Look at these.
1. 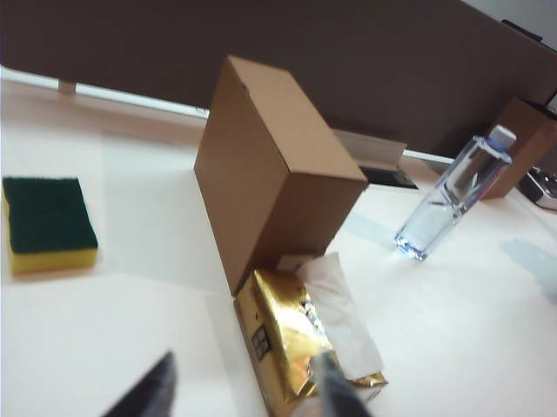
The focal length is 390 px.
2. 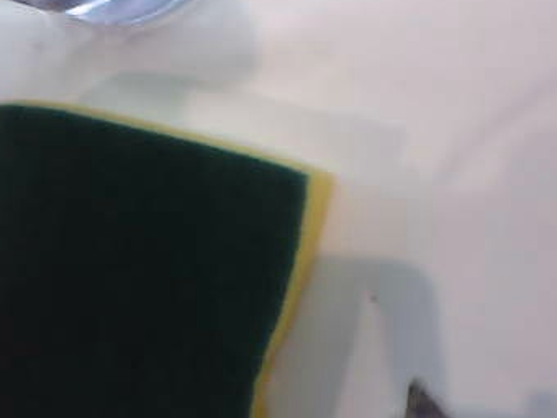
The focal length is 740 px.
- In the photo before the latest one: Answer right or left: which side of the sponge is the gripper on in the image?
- Right.
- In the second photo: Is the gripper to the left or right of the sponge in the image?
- Right.
